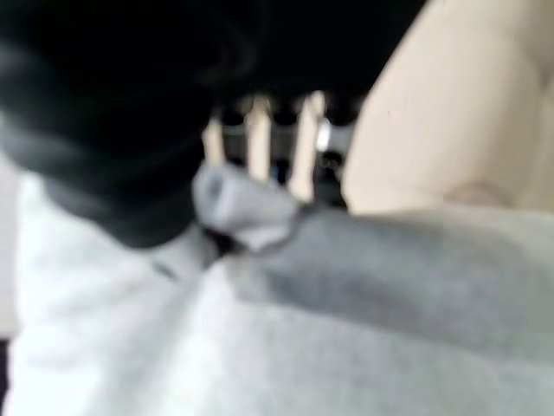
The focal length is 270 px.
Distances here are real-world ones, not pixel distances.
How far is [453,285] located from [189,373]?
96mm

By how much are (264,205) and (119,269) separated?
58mm

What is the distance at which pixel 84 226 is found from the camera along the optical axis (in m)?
0.11

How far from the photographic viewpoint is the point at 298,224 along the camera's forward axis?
0.340ft

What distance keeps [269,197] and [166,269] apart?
0.04m

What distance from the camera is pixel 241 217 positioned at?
101 millimetres

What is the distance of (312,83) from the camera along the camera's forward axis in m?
0.07

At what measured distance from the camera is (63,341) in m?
0.10

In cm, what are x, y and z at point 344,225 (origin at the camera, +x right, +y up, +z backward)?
(3.1, -0.2, -10.4)

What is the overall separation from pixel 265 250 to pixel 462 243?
0.248ft

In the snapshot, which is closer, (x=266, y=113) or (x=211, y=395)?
(x=211, y=395)

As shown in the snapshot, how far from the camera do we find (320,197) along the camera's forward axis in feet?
0.41

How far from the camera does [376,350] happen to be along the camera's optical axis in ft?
0.29

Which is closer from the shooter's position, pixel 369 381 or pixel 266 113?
pixel 369 381

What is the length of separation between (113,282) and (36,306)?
31 millimetres

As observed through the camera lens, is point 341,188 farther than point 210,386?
Yes

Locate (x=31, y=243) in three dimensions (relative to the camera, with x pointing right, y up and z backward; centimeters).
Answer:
(-9.2, -0.9, -10.8)

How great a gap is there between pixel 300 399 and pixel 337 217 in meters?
0.06

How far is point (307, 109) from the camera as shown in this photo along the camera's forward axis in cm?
13.0

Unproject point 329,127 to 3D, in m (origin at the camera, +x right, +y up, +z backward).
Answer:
(0.026, 0.037, -0.108)

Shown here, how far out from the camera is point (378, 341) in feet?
0.29
